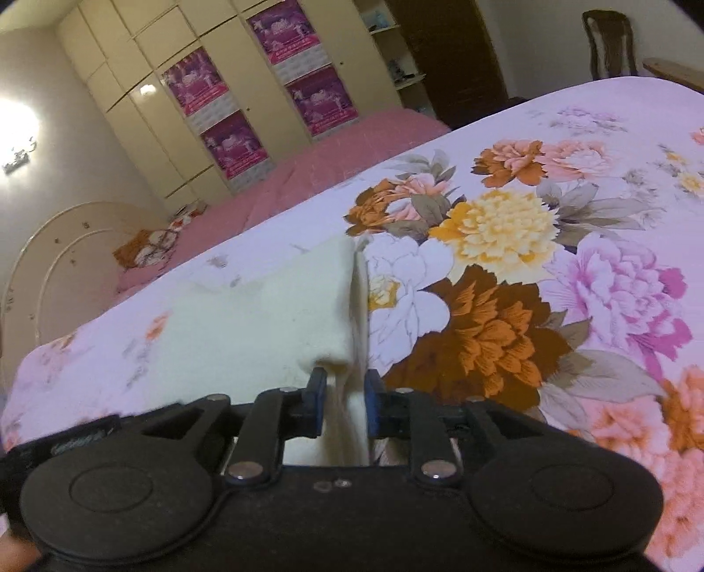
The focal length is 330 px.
checking depth order, pixel (367,56) or pixel (573,334) nearer the camera? pixel (573,334)
Is the camera closer to pixel (473,267) than to pixel (370,75)? True or false? True
Order pixel (400,23) and pixel (589,99) by distance to the camera: which is closest? pixel (589,99)
What's the distance to pixel (406,74) from the camera position in centimetres? Just the number. 230
Measure the straight-line distance from pixel (573,334) to pixel (406,74). (in centimetres) Just the number. 293
Please compute the straight-line distance between pixel (589,99) and pixel (367,56). (in centimetres) Just the number. 215
Please give distance of pixel (473,267) from pixel (370,75). (in centimetres) Just the number. 239
